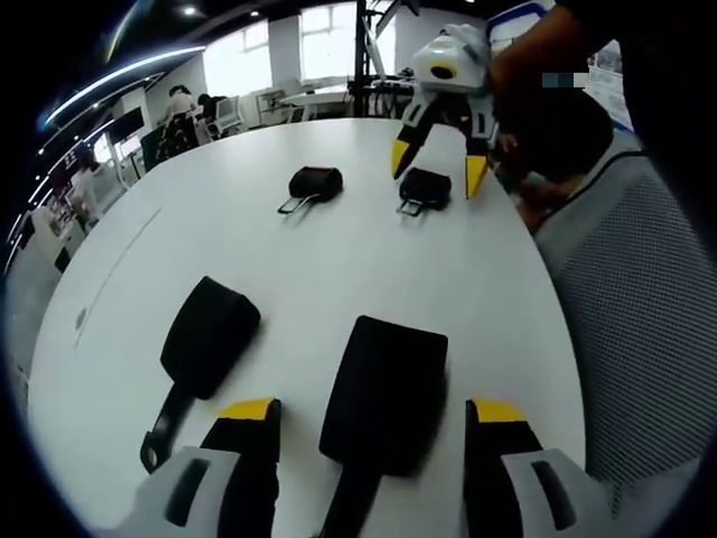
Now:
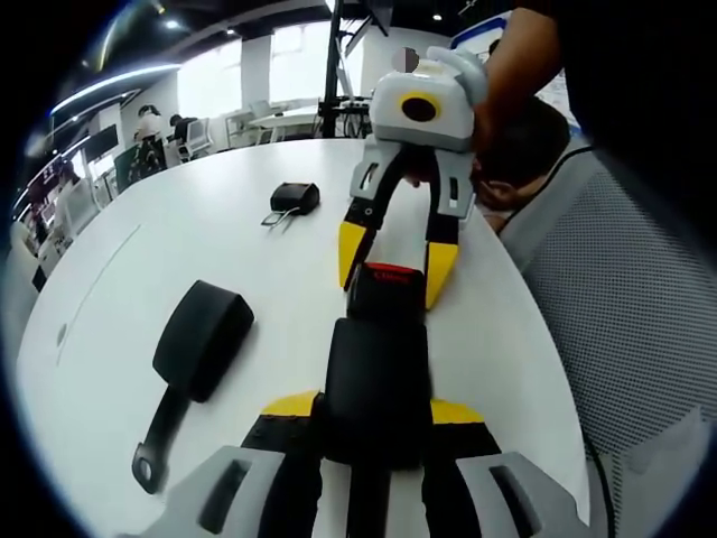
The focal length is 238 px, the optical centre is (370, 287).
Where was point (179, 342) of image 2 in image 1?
[184, 340]
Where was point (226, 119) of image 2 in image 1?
[257, 97]
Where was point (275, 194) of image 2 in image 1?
[293, 179]
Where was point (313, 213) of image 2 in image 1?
[334, 199]
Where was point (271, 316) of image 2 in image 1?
[280, 314]
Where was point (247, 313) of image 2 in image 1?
[252, 312]
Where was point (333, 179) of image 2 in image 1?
[361, 161]
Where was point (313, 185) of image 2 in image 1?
[335, 170]
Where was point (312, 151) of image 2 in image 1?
[340, 131]
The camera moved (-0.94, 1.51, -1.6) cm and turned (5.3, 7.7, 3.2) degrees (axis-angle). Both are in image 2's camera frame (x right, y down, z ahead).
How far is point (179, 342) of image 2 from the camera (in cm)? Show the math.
Same point in image 1: (184, 340)
Lens distortion: too large to triangulate
Depth by eye ≈ 10.4 cm
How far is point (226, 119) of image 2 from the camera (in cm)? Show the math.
Same point in image 1: (257, 97)
Lens distortion: too large to triangulate
Depth by eye ≈ 304.3 cm
